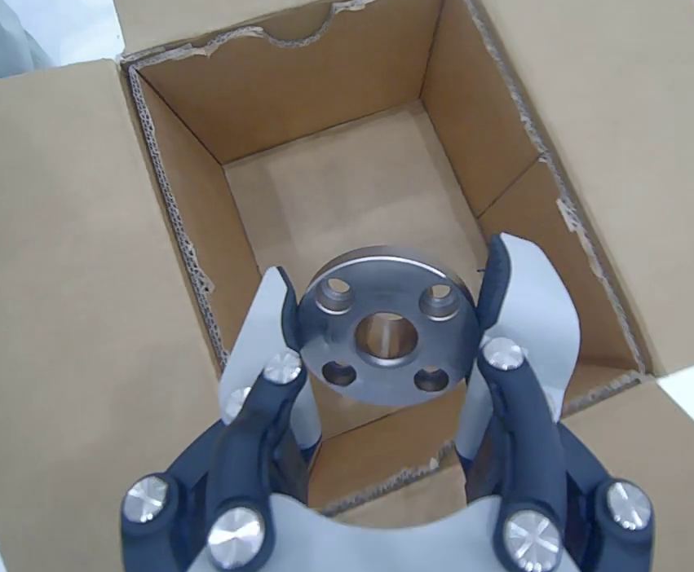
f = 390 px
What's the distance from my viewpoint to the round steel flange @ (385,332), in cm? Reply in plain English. The camera sees the round steel flange @ (385,332) at a depth of 11.5 centimetres.
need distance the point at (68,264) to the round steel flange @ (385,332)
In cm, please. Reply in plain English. distance from the point at (68,264) to the round steel flange @ (385,332) is roughly 19.3 centimetres
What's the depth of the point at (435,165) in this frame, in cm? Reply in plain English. The depth of the point at (435,165) is 38.5 centimetres.
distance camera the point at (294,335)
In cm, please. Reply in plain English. Relative to the camera, the point at (294,335) sits at a depth of 11.0 centimetres.
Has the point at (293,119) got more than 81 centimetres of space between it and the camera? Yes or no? No.
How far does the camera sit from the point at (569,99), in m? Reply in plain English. The estimated depth of the point at (569,99) from the camera is 0.215 metres.
